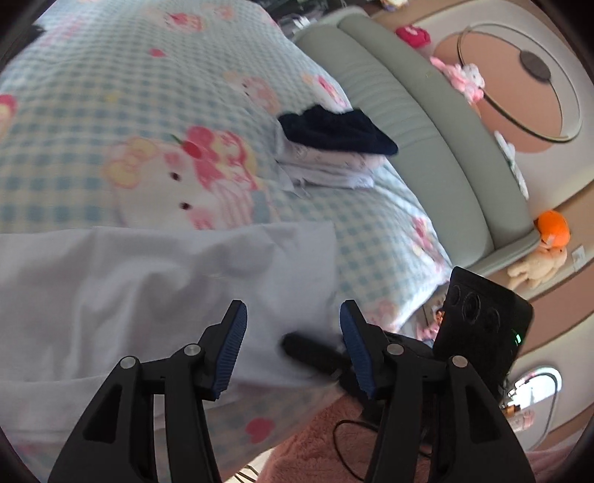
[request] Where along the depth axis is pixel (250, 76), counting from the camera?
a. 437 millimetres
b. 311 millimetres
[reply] a
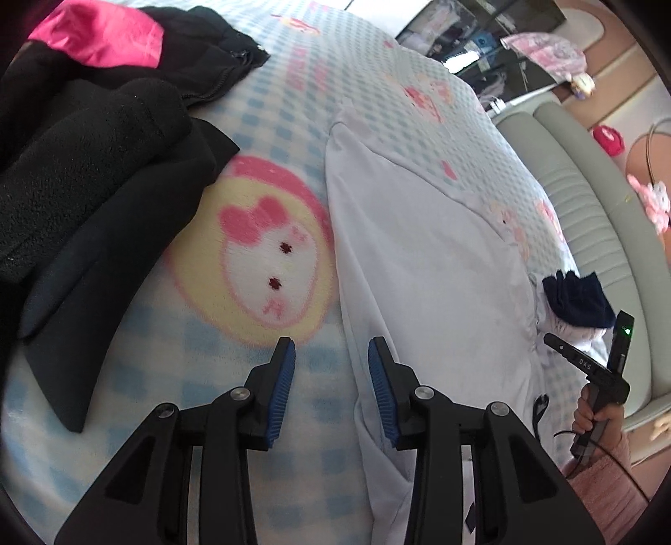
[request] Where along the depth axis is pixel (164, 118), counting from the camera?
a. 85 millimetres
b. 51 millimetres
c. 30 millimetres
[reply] a
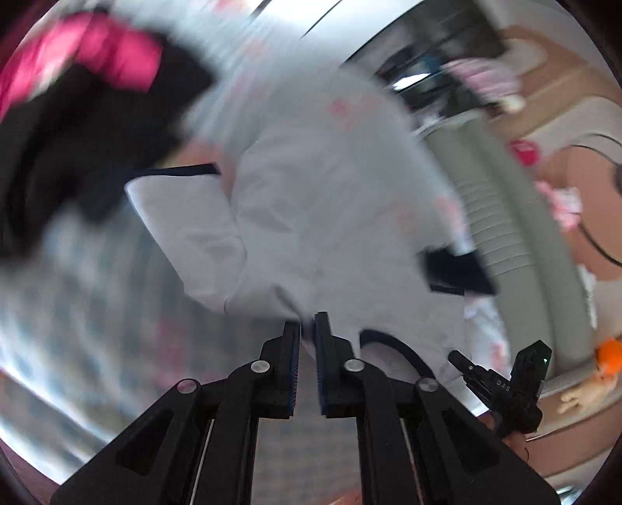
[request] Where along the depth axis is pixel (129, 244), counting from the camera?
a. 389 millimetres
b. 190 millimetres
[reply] b
